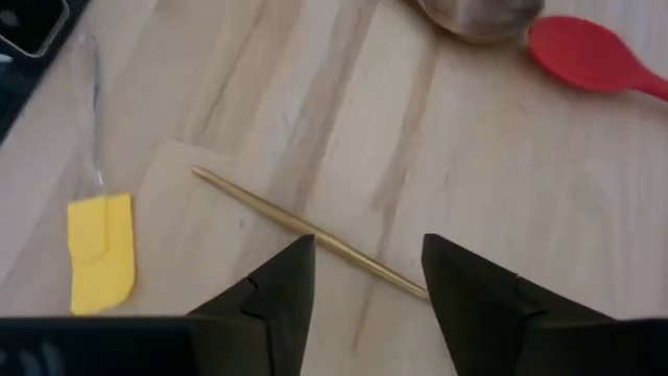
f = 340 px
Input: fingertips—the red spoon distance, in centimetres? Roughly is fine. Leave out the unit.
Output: 18
